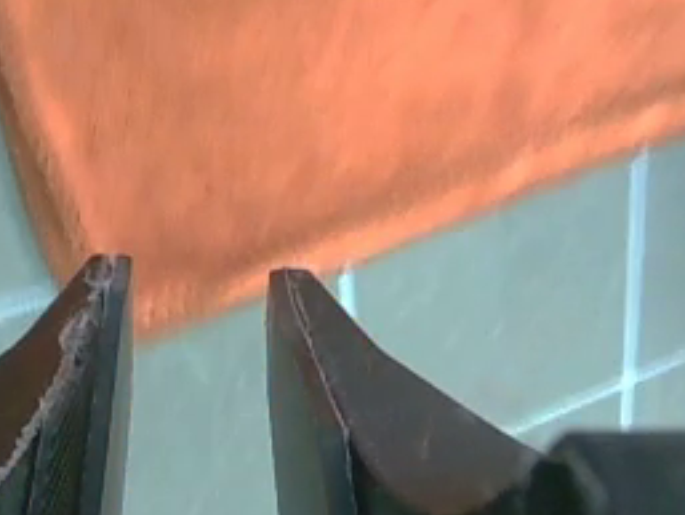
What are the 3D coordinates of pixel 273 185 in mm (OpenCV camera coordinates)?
(-19, -19, 276)

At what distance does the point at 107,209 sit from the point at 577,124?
0.145m

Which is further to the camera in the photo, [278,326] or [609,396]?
[609,396]

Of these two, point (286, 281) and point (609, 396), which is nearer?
point (286, 281)

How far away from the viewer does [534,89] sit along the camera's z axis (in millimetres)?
305

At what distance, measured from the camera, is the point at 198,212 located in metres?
0.268

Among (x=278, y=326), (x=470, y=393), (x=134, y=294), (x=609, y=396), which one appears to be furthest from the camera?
(x=609, y=396)

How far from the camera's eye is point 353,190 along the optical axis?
290 mm

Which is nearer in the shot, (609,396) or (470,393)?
(470,393)

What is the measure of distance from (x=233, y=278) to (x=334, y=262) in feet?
0.103

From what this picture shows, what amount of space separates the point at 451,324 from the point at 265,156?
10.0 centimetres

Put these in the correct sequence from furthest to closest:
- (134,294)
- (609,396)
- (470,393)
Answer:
(609,396), (470,393), (134,294)

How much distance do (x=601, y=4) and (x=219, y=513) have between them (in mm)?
190

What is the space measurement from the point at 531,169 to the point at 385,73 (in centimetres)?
6.6

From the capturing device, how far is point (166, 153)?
25.7 centimetres

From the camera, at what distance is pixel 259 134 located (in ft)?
0.878

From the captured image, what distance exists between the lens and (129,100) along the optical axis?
0.247 meters

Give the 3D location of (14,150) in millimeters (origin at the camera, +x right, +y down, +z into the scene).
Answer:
(-79, -26, 245)

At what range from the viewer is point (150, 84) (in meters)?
0.247

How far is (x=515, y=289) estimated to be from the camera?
34.8 cm

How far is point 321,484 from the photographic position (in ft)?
0.276

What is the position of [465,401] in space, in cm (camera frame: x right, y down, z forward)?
(3.9, 4.7, 35.9)

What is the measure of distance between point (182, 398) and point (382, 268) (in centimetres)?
7.0
